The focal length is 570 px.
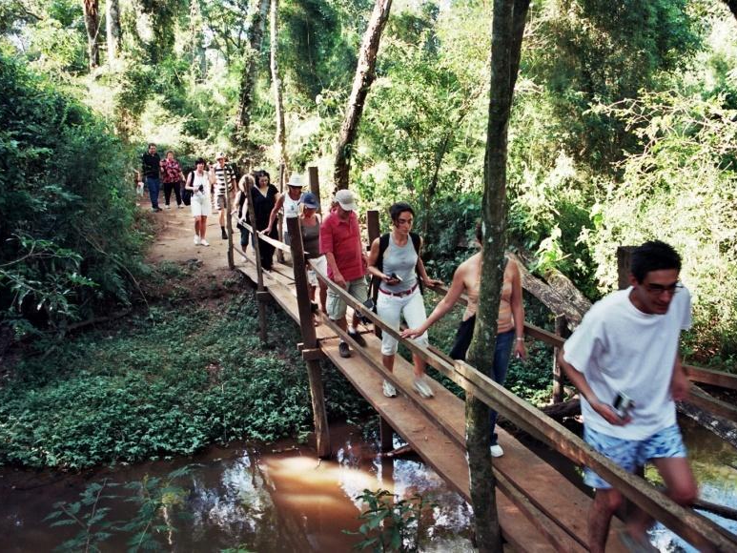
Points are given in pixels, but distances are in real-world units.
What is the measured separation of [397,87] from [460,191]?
257cm

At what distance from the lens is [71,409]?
304 inches

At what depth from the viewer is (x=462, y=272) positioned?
4023mm

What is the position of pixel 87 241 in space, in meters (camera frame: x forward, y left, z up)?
(9.65, 4.68, 0.58)

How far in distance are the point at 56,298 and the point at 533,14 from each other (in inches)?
365

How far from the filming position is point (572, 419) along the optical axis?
295 inches

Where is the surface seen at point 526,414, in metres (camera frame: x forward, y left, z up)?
(2.67, -0.74, -0.64)

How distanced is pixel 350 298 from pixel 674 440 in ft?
10.3

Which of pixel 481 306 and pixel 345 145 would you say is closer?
pixel 481 306

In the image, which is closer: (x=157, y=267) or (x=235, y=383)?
(x=235, y=383)

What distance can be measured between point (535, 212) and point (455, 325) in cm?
238

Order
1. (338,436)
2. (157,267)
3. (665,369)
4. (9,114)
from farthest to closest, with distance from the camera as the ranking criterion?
(157,267), (9,114), (338,436), (665,369)

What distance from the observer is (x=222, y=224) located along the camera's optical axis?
1254 centimetres

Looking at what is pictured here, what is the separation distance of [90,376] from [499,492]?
22.3 feet

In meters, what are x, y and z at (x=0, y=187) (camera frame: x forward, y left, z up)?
(8.34, 5.28, 1.28)

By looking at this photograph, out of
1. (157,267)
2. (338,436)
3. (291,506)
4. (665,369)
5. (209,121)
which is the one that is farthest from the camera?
(209,121)

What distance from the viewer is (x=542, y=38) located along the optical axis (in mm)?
10508

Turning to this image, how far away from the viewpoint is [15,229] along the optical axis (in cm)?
888

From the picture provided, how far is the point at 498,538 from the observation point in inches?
127

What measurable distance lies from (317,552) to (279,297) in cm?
388

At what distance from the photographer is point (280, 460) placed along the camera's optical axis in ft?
23.9

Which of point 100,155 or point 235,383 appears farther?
point 100,155

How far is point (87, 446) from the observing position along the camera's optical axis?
718 cm
